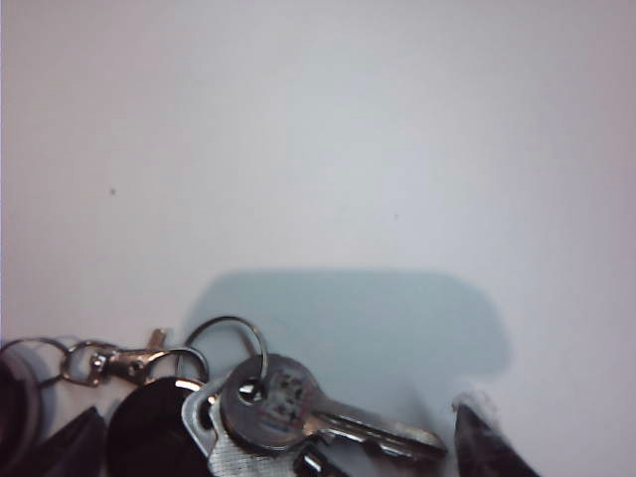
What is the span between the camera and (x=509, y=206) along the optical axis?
0.135 metres

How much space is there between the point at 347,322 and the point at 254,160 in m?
0.056

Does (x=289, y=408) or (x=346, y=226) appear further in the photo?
(x=346, y=226)

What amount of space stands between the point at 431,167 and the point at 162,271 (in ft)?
0.277

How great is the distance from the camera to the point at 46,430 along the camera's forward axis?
0.355 feet

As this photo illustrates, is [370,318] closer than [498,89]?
Yes

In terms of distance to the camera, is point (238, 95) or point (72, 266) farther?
point (238, 95)

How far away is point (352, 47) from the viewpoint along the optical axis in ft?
0.500

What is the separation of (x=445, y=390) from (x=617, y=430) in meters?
0.045

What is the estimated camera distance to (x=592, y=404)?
0.386 ft

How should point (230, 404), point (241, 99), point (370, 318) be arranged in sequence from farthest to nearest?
point (241, 99) > point (370, 318) > point (230, 404)

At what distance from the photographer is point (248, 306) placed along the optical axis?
122 mm

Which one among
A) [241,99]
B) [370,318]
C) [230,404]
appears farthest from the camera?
[241,99]

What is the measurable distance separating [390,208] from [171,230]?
0.208 feet

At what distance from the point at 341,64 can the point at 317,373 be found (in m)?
0.098

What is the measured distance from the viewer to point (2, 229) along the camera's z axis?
0.126 m

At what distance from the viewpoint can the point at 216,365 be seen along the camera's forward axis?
11.6 cm

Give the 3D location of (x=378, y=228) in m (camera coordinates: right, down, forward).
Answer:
(0.016, -0.003, 0.131)

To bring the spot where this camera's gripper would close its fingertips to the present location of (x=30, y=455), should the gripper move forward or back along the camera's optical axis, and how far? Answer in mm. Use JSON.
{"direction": "back", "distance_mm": 19}

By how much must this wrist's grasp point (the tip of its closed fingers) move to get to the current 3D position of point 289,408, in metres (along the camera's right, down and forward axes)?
(0.001, 0.002, 0.008)

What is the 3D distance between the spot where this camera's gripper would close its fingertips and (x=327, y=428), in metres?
0.015

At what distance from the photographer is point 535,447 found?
0.114 meters

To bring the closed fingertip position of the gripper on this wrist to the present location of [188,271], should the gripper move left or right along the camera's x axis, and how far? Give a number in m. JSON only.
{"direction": "left", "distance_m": 0.028}

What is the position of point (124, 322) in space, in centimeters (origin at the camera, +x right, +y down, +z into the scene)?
(-5.2, 2.2, 11.9)

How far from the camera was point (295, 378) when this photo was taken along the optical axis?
4.27 inches

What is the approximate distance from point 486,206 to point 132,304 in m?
0.104

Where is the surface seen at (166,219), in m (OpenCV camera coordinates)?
(-0.045, -0.005, 0.129)
